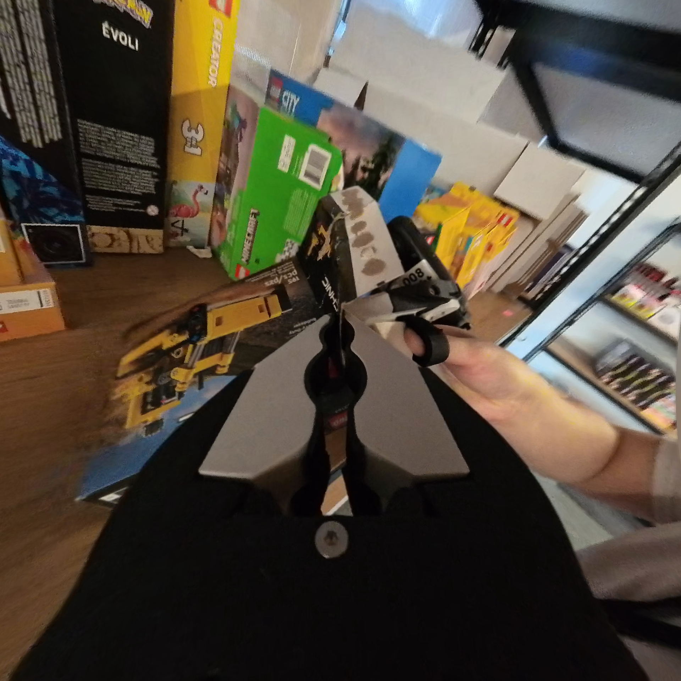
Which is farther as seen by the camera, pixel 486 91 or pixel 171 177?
pixel 486 91

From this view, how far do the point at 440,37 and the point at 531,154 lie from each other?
55.3 centimetres

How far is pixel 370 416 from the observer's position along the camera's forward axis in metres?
0.078

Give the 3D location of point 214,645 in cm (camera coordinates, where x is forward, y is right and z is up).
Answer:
(4.0, -1.7, -4.2)

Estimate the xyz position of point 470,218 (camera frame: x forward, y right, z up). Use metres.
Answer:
(0.460, 0.209, 0.196)

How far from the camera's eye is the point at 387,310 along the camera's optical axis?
0.608 feet

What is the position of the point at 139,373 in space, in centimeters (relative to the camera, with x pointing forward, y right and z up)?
(16.6, -11.7, -1.9)

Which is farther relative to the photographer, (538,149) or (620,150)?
(620,150)

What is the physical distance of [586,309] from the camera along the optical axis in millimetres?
2160

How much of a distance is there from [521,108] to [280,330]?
1.580 meters

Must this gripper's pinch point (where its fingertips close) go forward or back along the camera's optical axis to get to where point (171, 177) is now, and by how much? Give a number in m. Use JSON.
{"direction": "forward", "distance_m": 0.168}

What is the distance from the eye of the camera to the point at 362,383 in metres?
0.094

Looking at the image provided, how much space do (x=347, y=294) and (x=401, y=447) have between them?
72mm

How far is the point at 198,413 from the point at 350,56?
2.362 ft

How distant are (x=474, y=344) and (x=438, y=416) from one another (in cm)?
14.8

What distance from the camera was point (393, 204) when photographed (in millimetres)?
325

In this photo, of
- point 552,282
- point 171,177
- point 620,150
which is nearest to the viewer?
point 171,177

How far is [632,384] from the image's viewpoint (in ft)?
7.010

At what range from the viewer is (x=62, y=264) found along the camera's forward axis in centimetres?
27.2

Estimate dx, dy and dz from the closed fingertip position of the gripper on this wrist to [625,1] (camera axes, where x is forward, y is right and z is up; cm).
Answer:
(42.9, 58.2, 67.7)

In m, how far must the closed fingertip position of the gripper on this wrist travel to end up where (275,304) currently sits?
0.051

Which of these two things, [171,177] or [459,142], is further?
[459,142]

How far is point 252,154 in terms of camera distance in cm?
29.1

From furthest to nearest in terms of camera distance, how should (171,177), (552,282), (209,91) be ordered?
(552,282), (171,177), (209,91)

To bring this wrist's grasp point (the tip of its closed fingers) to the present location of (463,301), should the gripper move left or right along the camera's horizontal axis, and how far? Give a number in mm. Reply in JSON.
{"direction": "right", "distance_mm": 117}

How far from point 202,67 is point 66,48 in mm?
107

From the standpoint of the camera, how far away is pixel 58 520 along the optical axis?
0.489 feet
